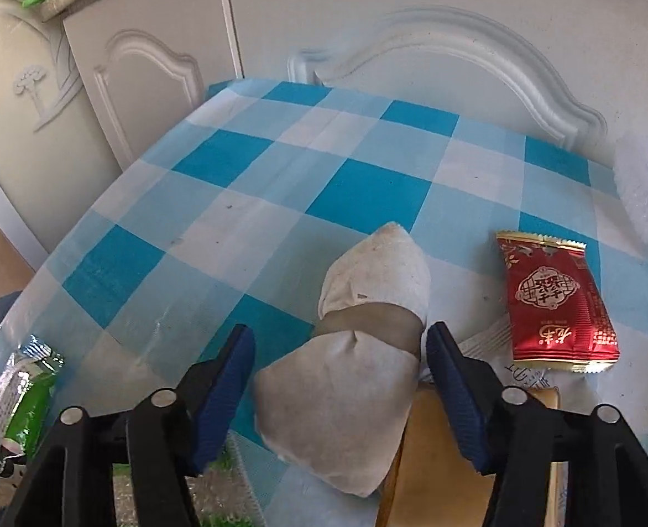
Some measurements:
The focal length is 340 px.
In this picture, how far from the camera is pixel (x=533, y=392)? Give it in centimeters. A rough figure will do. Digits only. 10
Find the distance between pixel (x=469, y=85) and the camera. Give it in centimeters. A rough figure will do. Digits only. 22
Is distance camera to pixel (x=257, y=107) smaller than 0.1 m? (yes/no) no
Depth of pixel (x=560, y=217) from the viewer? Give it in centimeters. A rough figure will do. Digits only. 17
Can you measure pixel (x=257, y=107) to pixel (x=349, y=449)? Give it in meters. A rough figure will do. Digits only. 0.27
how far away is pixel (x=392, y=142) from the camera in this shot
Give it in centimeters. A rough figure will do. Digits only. 22
